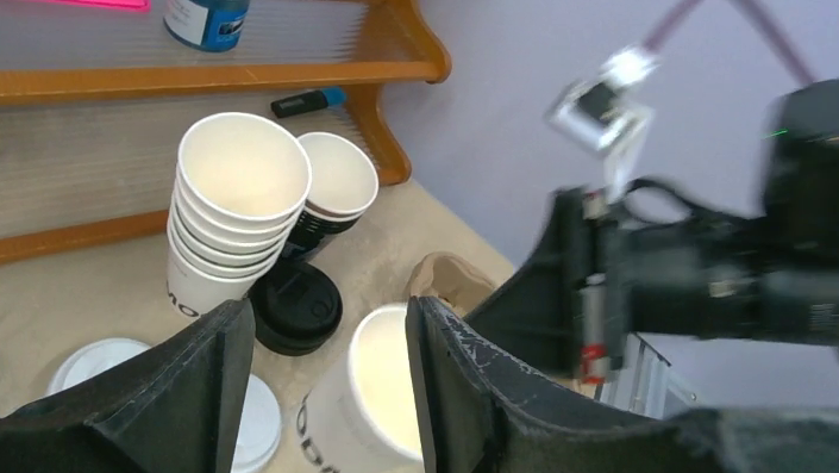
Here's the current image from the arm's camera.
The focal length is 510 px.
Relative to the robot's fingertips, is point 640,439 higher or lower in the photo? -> lower
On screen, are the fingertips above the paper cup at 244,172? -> no
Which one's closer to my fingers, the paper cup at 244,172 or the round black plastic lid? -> the paper cup
